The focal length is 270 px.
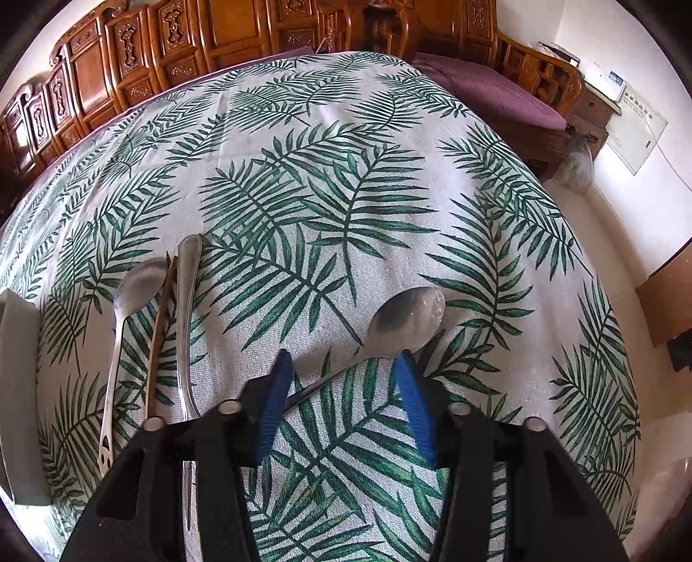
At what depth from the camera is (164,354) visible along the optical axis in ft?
0.415

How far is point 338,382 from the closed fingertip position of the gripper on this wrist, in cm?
1.0

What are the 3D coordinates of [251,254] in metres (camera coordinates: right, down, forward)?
(-0.057, -0.023, 0.155)

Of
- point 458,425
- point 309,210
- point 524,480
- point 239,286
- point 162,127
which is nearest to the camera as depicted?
point 524,480

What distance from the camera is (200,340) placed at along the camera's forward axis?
0.131m

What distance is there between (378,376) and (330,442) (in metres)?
0.040

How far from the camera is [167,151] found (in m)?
0.217

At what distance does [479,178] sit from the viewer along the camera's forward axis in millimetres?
190

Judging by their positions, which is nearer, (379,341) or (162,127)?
(379,341)

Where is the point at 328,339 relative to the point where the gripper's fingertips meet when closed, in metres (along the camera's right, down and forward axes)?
(-0.009, -0.013, 0.003)

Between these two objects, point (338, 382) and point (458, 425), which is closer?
point (458, 425)

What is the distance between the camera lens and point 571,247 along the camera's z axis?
0.533 ft

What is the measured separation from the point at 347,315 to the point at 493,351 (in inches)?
3.30

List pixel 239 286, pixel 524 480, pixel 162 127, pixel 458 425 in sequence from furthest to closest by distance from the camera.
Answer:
pixel 162 127
pixel 239 286
pixel 458 425
pixel 524 480

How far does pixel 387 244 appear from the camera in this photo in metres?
0.158

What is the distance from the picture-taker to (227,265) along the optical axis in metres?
0.151

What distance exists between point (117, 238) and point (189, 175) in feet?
0.284

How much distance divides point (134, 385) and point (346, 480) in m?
0.132

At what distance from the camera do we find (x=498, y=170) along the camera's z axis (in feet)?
0.653

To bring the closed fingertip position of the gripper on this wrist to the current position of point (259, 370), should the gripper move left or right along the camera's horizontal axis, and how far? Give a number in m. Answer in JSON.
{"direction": "left", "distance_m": 0.044}

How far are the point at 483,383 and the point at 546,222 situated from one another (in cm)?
15.5

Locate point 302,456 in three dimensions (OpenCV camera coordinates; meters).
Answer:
(-0.019, 0.077, 0.107)

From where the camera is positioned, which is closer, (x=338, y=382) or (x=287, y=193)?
(x=338, y=382)

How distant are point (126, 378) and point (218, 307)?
0.265 ft

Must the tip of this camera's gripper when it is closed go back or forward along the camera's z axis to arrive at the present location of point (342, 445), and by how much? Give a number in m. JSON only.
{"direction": "back", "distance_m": 0.019}

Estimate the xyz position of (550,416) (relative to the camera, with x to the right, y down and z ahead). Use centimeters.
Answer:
(12.2, 7.4, 10.9)

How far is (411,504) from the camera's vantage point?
9.5cm
